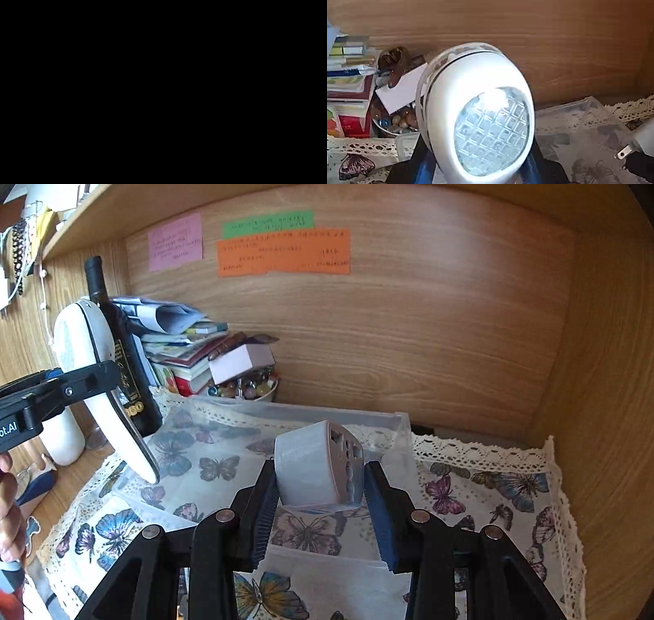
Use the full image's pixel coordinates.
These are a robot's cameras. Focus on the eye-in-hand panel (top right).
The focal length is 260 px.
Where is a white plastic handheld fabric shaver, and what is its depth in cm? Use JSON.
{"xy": [481, 140], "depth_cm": 9.9}
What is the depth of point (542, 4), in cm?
36.7
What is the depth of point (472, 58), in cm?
10.2
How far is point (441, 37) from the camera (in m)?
0.36
